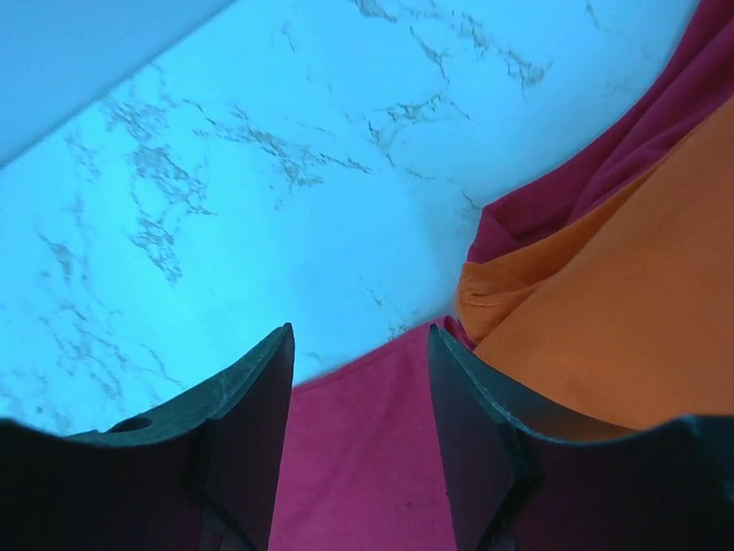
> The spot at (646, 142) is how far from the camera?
Approx. 192 millimeters
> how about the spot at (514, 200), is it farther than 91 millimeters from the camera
Yes
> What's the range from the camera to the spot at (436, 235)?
Approx. 239 millimeters
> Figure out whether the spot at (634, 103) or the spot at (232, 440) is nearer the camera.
The spot at (232, 440)
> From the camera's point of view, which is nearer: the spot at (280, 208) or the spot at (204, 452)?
The spot at (204, 452)
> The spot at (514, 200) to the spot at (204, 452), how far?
Approx. 192 millimeters
